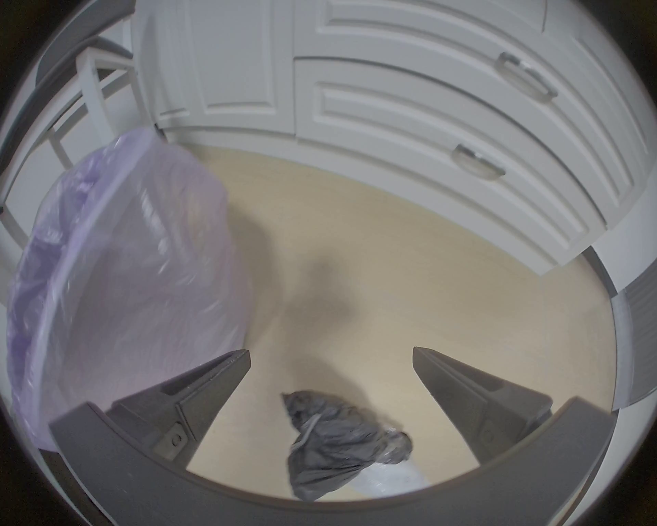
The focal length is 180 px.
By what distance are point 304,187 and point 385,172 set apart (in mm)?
187

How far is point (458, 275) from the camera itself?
30.3 centimetres

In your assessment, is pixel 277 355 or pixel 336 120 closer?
pixel 277 355

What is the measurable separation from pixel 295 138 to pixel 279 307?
1.302 ft

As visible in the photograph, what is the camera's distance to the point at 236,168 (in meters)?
0.430

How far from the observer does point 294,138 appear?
15.08 inches

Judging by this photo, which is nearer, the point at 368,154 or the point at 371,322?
the point at 371,322

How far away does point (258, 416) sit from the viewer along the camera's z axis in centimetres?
17.7

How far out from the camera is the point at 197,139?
1.643ft

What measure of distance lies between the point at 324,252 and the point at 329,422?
0.810ft

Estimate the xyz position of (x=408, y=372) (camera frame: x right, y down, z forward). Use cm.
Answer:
(11.5, 15.5, 21.7)

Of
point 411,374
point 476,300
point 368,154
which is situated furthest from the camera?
point 368,154

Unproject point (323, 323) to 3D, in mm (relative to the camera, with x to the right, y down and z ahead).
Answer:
(-6, 86, 249)

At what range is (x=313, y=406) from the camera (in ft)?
0.432

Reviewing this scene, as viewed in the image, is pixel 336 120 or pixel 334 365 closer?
pixel 334 365

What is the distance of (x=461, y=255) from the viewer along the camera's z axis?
0.328 metres

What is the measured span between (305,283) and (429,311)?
0.210 metres

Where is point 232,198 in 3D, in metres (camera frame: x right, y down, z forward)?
(-0.221, -0.152, 0.367)

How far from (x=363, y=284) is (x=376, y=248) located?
0.079 meters

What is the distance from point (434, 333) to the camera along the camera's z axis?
24.6 centimetres

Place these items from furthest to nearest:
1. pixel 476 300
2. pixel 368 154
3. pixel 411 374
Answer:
pixel 368 154 > pixel 476 300 > pixel 411 374

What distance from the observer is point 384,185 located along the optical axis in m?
0.389

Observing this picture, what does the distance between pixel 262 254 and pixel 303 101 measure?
33.3cm
